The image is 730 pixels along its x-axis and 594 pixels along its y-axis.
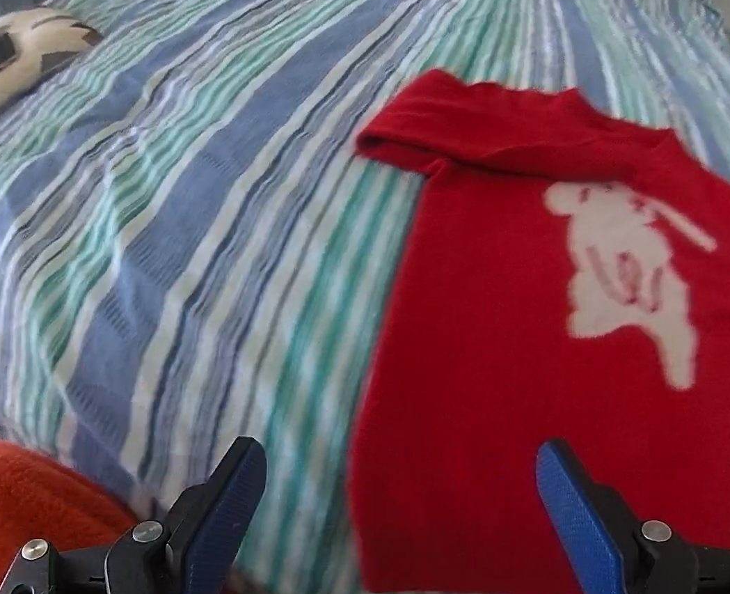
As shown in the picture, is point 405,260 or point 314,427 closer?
point 314,427

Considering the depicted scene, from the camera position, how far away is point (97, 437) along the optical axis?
0.746 feet

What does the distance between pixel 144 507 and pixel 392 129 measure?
32.5 centimetres

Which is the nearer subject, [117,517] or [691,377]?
[117,517]

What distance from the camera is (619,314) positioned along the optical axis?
10.27 inches

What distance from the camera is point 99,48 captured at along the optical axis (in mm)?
456

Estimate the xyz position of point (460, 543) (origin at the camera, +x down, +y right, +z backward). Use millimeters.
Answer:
(122, 46, -184)

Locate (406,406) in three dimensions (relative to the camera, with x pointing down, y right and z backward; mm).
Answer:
(59, 22, -226)

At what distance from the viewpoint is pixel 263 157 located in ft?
1.09

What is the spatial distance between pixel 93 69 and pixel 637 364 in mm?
666

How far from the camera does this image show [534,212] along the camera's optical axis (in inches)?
12.45

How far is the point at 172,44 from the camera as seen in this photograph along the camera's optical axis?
0.45 metres

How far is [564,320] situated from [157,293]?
26.6 centimetres

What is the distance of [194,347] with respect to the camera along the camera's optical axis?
24.6 cm

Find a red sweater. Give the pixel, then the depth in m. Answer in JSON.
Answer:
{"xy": [544, 355], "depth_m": 0.239}

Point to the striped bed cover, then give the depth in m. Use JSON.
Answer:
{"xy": [161, 216], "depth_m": 0.297}

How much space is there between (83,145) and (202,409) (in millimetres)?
311

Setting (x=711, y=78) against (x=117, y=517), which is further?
(x=711, y=78)

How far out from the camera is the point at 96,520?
172mm
